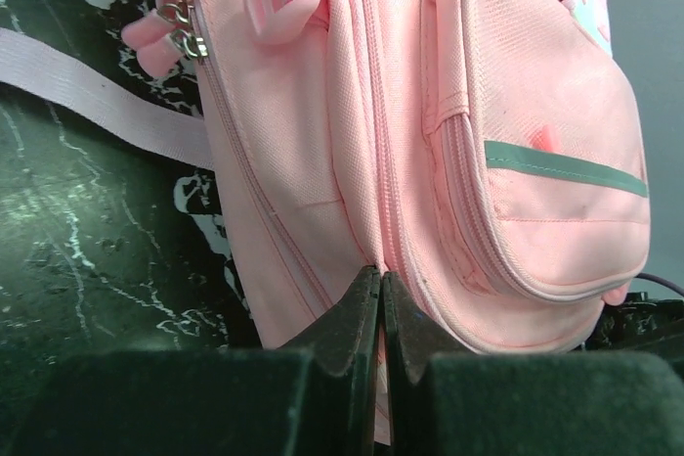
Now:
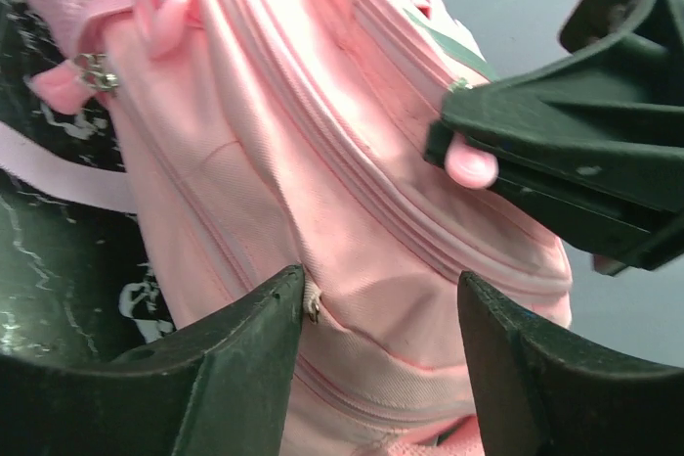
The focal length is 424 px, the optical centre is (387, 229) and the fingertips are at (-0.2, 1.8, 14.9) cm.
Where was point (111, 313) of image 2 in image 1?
[167, 209]
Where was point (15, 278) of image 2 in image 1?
[70, 177]
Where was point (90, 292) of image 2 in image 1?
[143, 188]
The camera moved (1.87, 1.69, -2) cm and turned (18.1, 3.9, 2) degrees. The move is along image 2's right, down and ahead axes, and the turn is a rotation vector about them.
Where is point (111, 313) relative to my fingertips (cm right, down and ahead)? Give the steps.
Match in image 1: (167, 209)
Lens distortion: small
Without the rotation = (167, 209) rotated by (-18.1, -3.9, -2) degrees = (121, 357)
Shift in y = 357 − 313 = 44 px
Pixels from centre = 357 − 229 = 128 px
Depth = (focal length × move down − pixels from centre × move ahead) ÷ shift = (424 × 1.69 − 128 × (-2)) ÷ 44 = (716.56 − (-256)) ÷ 44 = 972.56 ÷ 44 = 22.1 cm
Right of the camera ≈ -14.6 cm
Down from the camera ≈ 4.5 cm
From the fingertips = (right, down, depth) − fingertips = (-14.6, 4.5, 22.1) − (-0.2, 1.8, 14.9) = (-14.4, 2.7, 7.2) cm
Between the fingers? no
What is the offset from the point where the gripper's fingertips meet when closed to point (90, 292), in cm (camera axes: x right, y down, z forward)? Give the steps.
Match in image 1: (143, 188)
Lens distortion: small
Without the rotation = (143, 188) rotated by (-18.1, -3.9, -2) degrees = (97, 335)
Shift in y = 335 − 292 = 43 px
Pixels from centre = 335 − 229 = 106 px
Depth = (focal length × move down − pixels from centre × move ahead) ÷ shift = (424 × 1.69 − 106 × (-2)) ÷ 43 = (716.56 − (-212)) ÷ 43 = 928.56 ÷ 43 = 21.6 cm
Right of the camera ≈ -15.4 cm
Down from the camera ≈ 3.2 cm
From the fingertips = (right, down, depth) − fingertips = (-15.4, 3.2, 21.6) − (-0.2, 1.8, 14.9) = (-15.2, 1.4, 6.7) cm
Between the fingers? no
